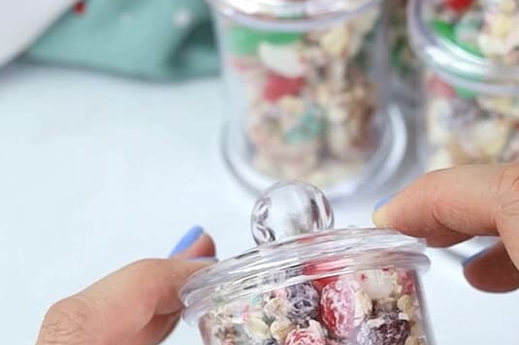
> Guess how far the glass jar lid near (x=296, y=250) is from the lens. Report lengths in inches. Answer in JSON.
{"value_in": 18.3}
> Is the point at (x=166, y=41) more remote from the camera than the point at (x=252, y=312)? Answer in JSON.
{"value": true}
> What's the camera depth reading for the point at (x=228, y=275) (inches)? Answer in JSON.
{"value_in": 18.6}
